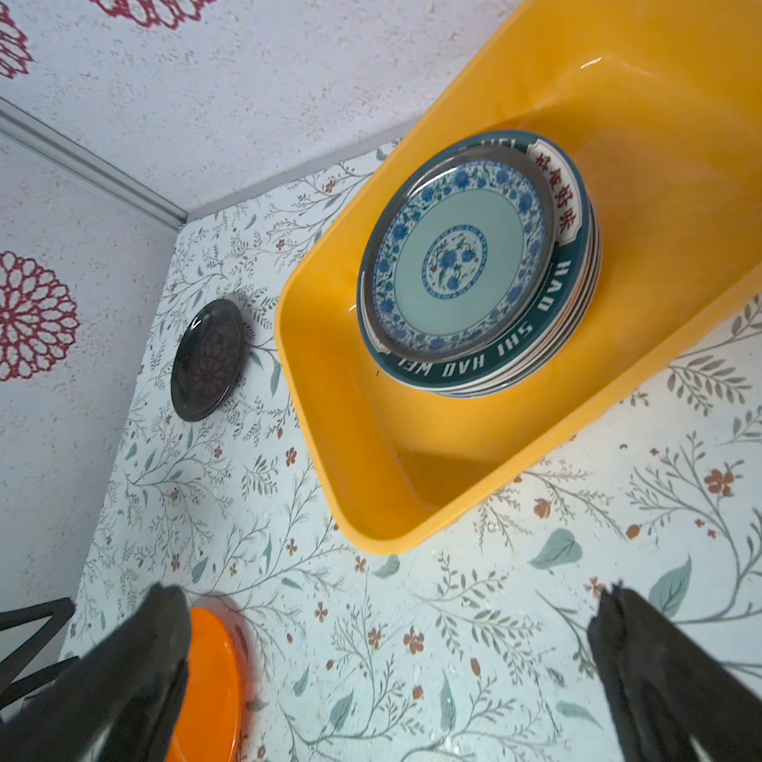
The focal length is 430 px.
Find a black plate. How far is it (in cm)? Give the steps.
Pixel: (207, 355)
Edges: (195, 420), (220, 299)
Apparent size = √((220 - 195)² + (420 - 299)²) = 124 px
True size ≈ 14.7 cm
Depth = focal length · true size / apparent size = 430 · 14.7 / 124 = 51.0 cm
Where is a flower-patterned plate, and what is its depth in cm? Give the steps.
Pixel: (457, 258)
Edges: (426, 361), (491, 145)
Apparent size = √((491 - 426)² + (361 - 145)²) = 226 px
True size ≈ 15.0 cm
Depth = focal length · true size / apparent size = 430 · 15.0 / 226 = 28.5 cm
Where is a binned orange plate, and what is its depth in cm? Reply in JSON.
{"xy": [207, 726], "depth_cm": 39.1}
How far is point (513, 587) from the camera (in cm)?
27.4
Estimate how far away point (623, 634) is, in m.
0.086
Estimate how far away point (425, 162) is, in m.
0.349
